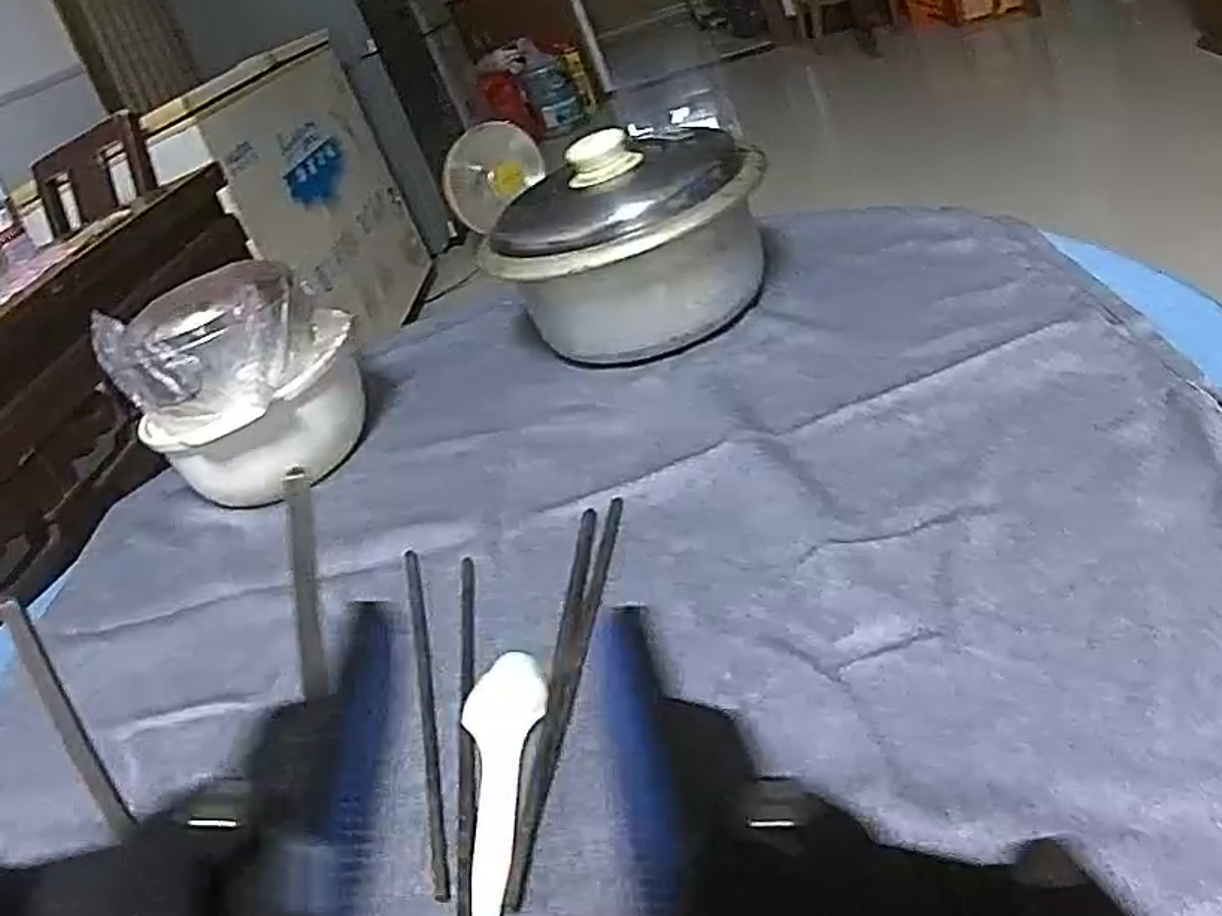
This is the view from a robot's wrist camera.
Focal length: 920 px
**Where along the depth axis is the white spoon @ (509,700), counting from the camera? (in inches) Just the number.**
15.5

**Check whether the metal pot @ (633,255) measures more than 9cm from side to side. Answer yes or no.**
Yes.

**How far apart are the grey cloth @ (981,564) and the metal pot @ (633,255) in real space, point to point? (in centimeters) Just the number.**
29.9

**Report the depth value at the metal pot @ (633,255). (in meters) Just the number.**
0.572

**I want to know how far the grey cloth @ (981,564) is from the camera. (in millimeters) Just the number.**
351

